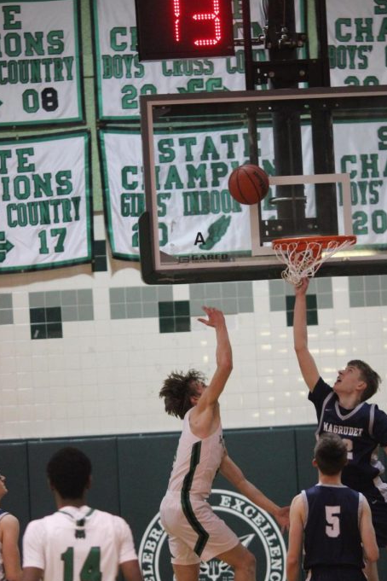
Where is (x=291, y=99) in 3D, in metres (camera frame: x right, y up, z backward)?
(0.64, 1.25, -13.30)

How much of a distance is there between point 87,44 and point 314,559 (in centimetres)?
720

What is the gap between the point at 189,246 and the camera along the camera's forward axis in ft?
43.4

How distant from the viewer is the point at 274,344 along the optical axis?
1779cm

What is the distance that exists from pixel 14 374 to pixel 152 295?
4.54 feet

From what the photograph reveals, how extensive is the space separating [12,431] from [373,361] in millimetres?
3225

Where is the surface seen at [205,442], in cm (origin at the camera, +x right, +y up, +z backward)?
(8, -100, -1347)

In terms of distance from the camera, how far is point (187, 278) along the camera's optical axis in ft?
42.7

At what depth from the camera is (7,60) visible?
58.6 ft

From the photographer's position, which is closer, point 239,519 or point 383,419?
point 383,419

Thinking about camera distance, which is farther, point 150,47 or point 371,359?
point 371,359

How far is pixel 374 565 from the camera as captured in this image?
13.6 metres

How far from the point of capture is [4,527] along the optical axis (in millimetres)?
12807

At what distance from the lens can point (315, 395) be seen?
46.1 feet

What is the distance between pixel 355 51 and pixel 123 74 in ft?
6.72

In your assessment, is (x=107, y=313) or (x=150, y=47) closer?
(x=150, y=47)

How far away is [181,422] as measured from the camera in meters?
17.8

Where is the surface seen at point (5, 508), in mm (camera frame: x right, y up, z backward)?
(-1611, -1863, -17449)

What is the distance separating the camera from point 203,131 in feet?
42.9

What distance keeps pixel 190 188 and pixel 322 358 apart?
517 cm

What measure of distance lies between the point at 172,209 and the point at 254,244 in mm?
580
